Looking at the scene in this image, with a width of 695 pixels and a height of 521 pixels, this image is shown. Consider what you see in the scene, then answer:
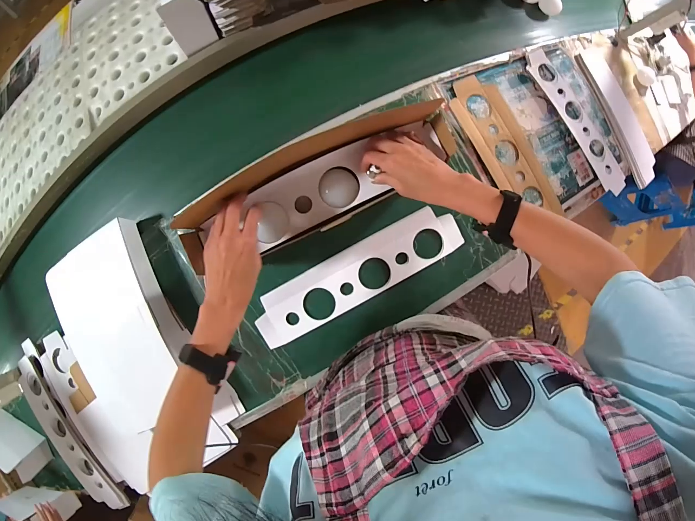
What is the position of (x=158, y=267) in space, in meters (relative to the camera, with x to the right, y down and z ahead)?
(-0.368, 0.015, 0.571)

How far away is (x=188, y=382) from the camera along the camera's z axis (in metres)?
0.313

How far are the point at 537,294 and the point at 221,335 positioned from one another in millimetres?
1456

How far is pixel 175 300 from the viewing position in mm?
573

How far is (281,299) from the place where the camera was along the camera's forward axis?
59.6cm

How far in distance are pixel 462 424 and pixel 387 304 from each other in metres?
0.411

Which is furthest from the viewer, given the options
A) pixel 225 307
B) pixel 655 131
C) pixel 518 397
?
pixel 655 131

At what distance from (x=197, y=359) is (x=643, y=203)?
6.414ft

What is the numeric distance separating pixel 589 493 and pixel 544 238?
274mm

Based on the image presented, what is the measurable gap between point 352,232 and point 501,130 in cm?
37.7

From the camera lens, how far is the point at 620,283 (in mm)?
232

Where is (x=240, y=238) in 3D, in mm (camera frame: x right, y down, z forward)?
(-123, -24, 368)

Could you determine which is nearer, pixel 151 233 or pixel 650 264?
pixel 151 233

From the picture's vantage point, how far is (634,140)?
605 mm

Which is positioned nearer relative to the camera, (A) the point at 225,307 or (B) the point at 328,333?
(A) the point at 225,307

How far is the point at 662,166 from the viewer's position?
0.836 meters

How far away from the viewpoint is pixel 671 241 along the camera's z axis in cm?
144.7

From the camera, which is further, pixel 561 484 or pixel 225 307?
pixel 225 307

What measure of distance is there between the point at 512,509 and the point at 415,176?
1.189 feet

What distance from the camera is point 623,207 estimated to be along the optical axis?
1168mm

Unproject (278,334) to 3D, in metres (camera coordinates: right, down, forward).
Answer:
(-0.130, 0.133, 0.594)

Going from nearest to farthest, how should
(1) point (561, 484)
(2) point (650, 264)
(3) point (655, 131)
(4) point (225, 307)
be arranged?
(1) point (561, 484), (4) point (225, 307), (3) point (655, 131), (2) point (650, 264)

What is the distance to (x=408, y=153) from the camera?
0.396 m
